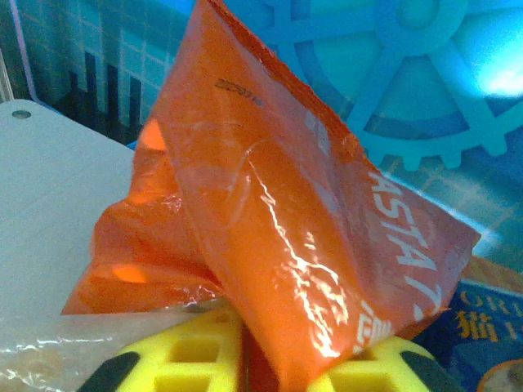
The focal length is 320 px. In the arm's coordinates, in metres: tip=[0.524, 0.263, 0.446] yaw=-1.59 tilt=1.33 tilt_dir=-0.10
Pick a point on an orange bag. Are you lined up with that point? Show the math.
Orange bag: pixel (331, 257)
Going straight down, the gripper lands at: (267, 318)
Gap right in the image ≈ 0.001 m
Gap up in the image ≈ -0.007 m (measured parallel to the ground, though from here the point appears above the landing spot)
Image right, in the arm's axes = (cos(yaw), sin(yaw)) = (cos(-1.59), sin(-1.59)) = (-0.019, -1.000)
Image up, in the arm's axes = (-sin(yaw), cos(yaw)) = (1.000, -0.019)
Move = gap right * image right + gap up * image up = 0.001 * (-0.019, -1.000) + (-0.007) * (1.000, -0.019) = (-0.007, -0.001) m
Target = tip + move = (0.524, 0.263) + (-0.007, -0.001) = (0.517, 0.262) m
Length of the move = sqrt((-0.007)^2 + (-0.001)^2) = 0.007 m
Lined up (within 0.02 m)? 0.007 < 0.02, so yes
